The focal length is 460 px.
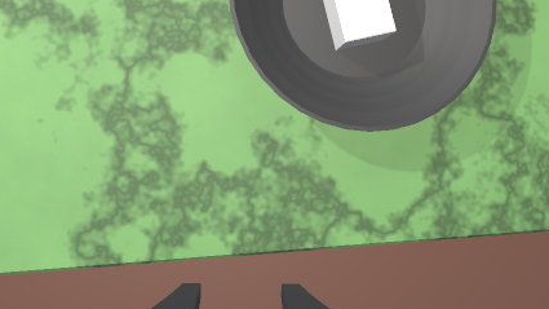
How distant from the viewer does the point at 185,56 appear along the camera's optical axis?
303 mm

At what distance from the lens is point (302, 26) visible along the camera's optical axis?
317 millimetres

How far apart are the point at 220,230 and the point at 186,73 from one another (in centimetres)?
10.6

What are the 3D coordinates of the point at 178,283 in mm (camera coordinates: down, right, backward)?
(321, -238, -1131)

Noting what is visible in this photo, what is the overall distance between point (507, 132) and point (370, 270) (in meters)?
0.944

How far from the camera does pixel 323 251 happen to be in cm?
120.9

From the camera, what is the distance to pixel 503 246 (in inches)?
51.61

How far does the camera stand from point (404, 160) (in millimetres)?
331

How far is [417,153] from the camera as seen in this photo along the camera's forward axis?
33.3 centimetres

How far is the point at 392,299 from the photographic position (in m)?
1.240

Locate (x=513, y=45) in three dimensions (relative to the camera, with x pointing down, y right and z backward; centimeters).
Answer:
(-7.9, 17.2, -35.2)

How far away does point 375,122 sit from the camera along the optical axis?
0.997ft

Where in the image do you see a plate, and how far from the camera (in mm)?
[373, 74], 325 mm
